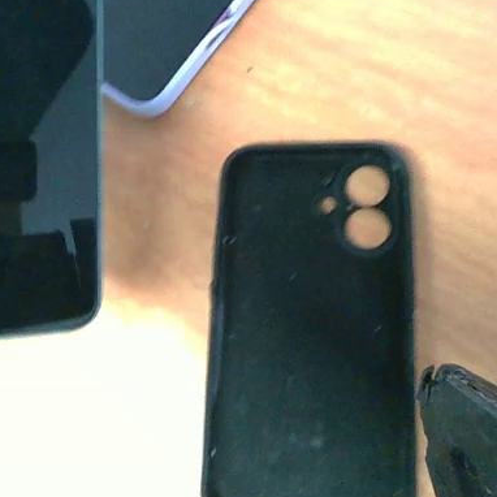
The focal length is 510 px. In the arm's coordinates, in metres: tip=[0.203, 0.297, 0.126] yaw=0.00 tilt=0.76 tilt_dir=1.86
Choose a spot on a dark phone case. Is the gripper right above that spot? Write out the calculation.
Dark phone case: pixel (310, 419)
Spot straight below the gripper: (259, 372)
Error right in the picture ≈ 0.019 m
Error up in the picture ≈ -0.017 m
Picture right, in the arm's axes = (cos(yaw), sin(yaw)) = (cos(0.00), sin(0.00)) = (1.000, 0.000)
Picture up, in the arm's axes = (-sin(yaw), cos(yaw)) = (0.000, 1.000)
Move = error right · picture right + error up · picture up = 0.019 · (1.000, 0.000) + (-0.017) · (0.000, 1.000) = (0.019, -0.017) m
Goal = tip + move = (0.203, 0.297) + (0.019, -0.017) = (0.222, 0.280) m
Distance to move = √(0.019² + (-0.017)²) = 0.025 m
Lined up (within 0.02 m)? 0.025 ≥ 0.02, so no
